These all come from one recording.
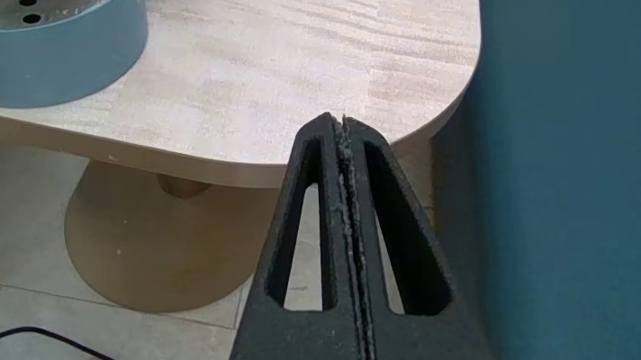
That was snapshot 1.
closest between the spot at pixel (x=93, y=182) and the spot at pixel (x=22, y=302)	the spot at pixel (x=22, y=302)
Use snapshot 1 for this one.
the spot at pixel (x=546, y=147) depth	68cm
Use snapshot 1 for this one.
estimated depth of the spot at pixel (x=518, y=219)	62cm
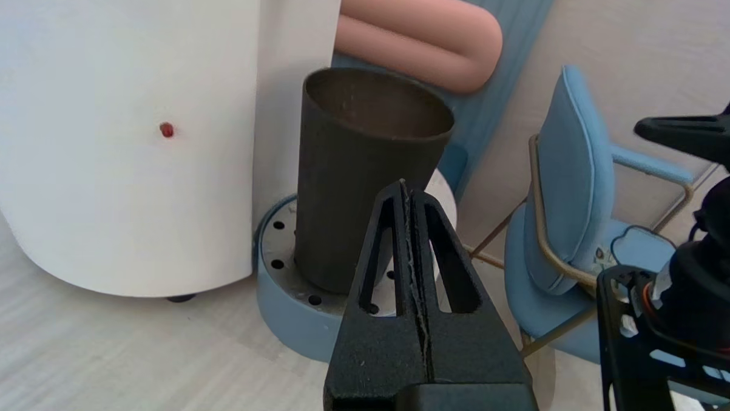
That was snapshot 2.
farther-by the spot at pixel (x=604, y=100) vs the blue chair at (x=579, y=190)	42cm
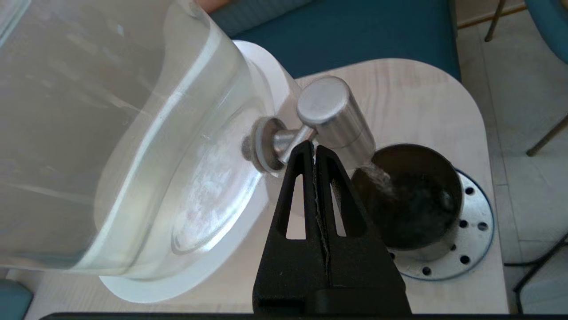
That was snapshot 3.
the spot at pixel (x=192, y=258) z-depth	17cm
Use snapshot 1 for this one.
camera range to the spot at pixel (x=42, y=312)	89cm
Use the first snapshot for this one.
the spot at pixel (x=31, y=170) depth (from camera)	105cm
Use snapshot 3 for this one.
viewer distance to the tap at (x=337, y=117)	12cm
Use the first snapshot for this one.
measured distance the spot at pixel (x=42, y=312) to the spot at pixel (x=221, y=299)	28cm
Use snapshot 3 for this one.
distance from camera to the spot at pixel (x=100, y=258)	14cm
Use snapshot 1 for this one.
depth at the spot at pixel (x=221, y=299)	95cm
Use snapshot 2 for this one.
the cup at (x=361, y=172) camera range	18cm
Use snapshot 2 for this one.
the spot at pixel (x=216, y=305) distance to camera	27cm
